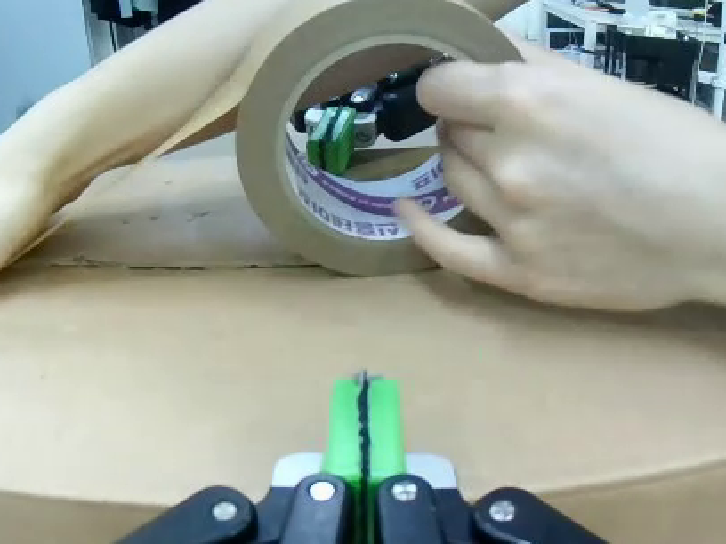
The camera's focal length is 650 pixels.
Operator: Depth estimate for the cardboard box at (x=294, y=386), please. Use centimetres.
Robot: 19.5 centimeters
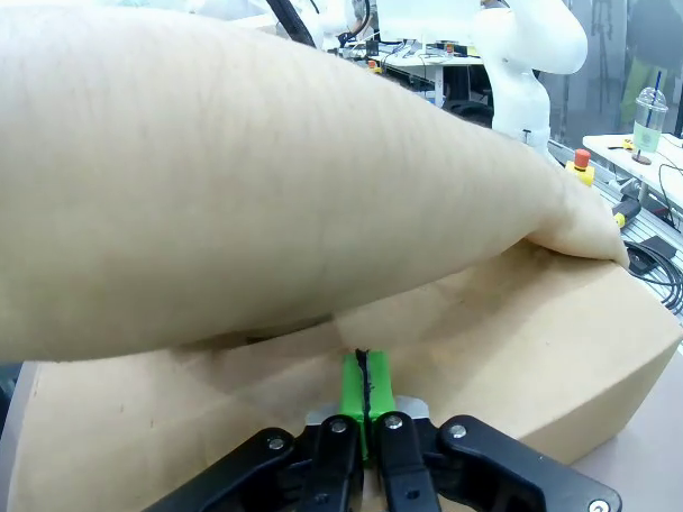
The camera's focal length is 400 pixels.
Operator: Depth estimate for the spot at pixel (x=479, y=191), please. Use centimetres.
Robot: 13.9 centimeters
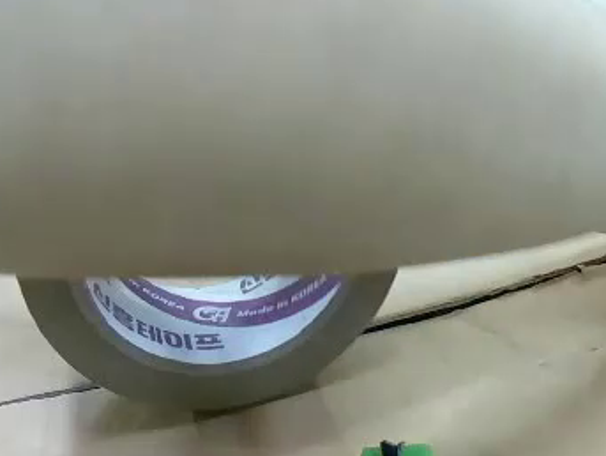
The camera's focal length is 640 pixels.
Operator: Depth estimate for the forearm at (x=234, y=68), please. Use centimetres.
Robot: 9.3 centimeters
